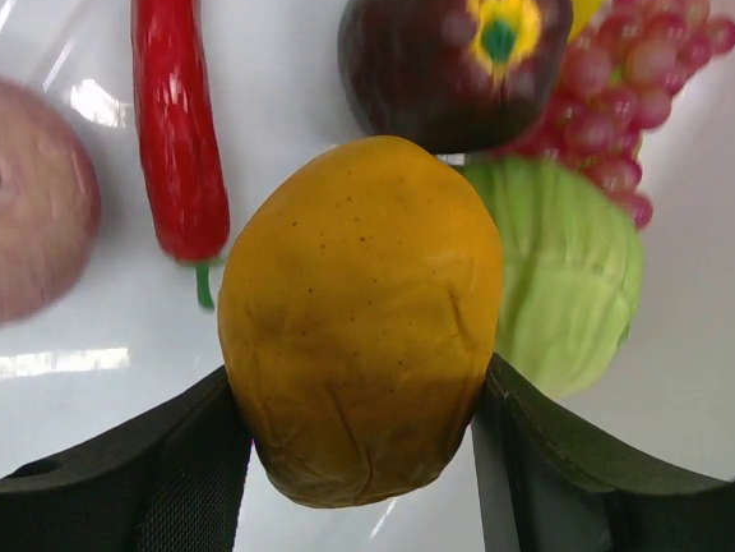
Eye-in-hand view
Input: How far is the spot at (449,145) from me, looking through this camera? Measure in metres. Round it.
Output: 0.17 m
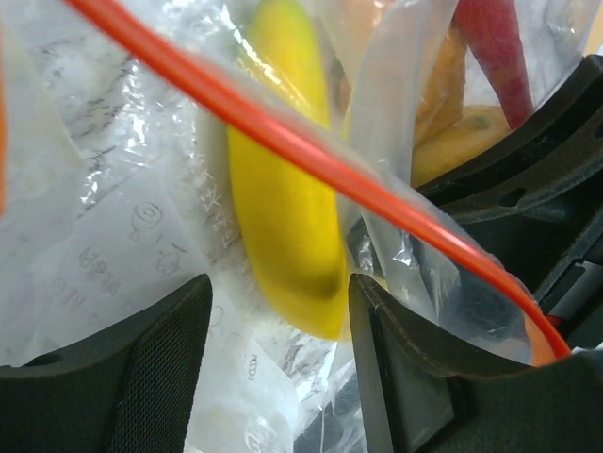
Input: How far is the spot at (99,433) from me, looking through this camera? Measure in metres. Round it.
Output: 0.06 m
